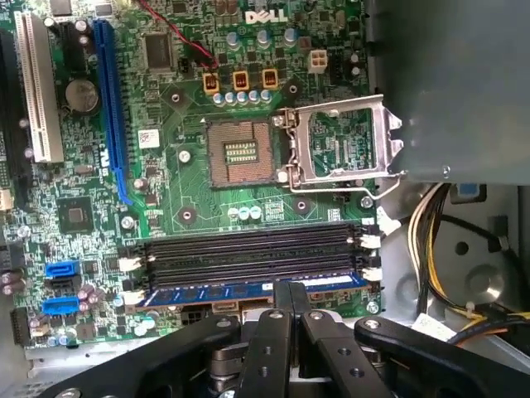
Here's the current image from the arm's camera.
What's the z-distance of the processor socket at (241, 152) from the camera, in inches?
approx. 8.3 in
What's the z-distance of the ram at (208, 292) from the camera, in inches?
approx. 7.9 in
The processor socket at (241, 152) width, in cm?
approx. 4.1 cm
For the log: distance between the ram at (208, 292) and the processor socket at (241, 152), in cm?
approx. 9.0 cm
